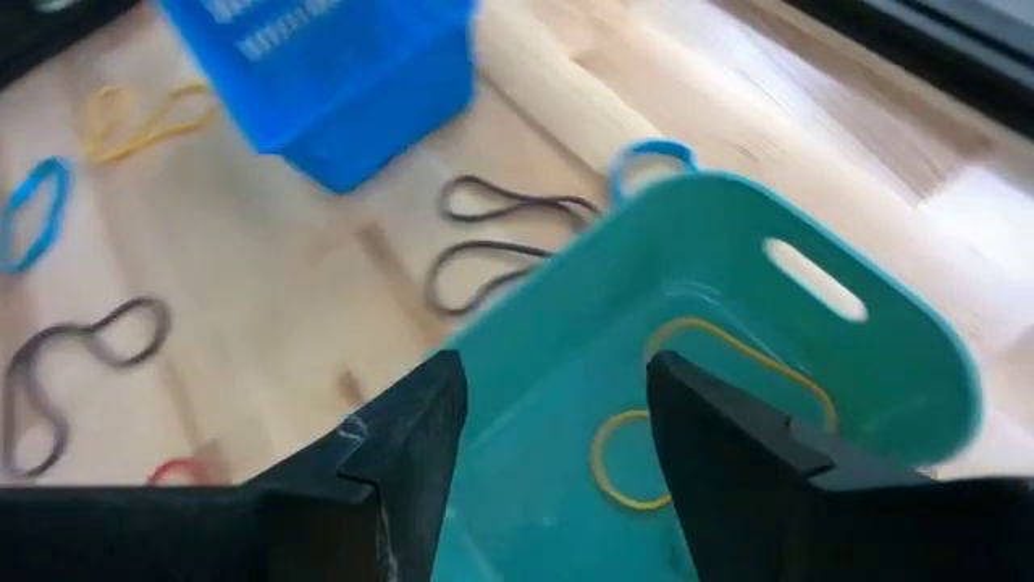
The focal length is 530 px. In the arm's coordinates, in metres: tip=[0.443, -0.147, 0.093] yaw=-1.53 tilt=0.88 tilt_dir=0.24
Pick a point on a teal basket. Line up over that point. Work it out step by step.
Teal basket: pixel (669, 261)
Spot straight below the gripper: (602, 457)
Gap right in the image ~ 0.031 m
Gap up in the image ~ 0.063 m
Image right, in the arm's axes = (cos(yaw), sin(yaw)) = (cos(-1.53), sin(-1.53)) = (0.041, -0.999)
Image up, in the arm's axes = (-sin(yaw), cos(yaw)) = (0.999, 0.041)
Move = gap right * image right + gap up * image up = 0.031 * (0.041, -0.999) + 0.063 * (0.999, 0.041) = (0.064, -0.028) m
New position = tip + move = (0.443, -0.147) + (0.064, -0.028) = (0.507, -0.175) m
Distance to move = sqrt(0.064**2 + (-0.028)**2) = 0.070 m
Already lined up (within 0.02 m)? 0.070 >= 0.02, so no
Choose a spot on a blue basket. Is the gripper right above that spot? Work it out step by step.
Blue basket: pixel (364, 97)
Spot straight below the gripper: (602, 457)
Gap right in the image ~ -0.082 m
Gap up in the image ~ 0.137 m
Image right, in the arm's axes = (cos(yaw), sin(yaw)) = (cos(-1.53), sin(-1.53)) = (0.041, -0.999)
Image up, in the arm's axes = (-sin(yaw), cos(yaw)) = (0.999, 0.041)
Move = gap right * image right + gap up * image up = -0.082 * (0.041, -0.999) + 0.137 * (0.999, 0.041) = (0.134, 0.088) m
New position = tip + move = (0.443, -0.147) + (0.134, 0.088) = (0.577, -0.059) m
Distance to move = sqrt(0.134**2 + 0.088**2) = 0.160 m
Lined up (within 0.02 m)? 0.160 >= 0.02, so no
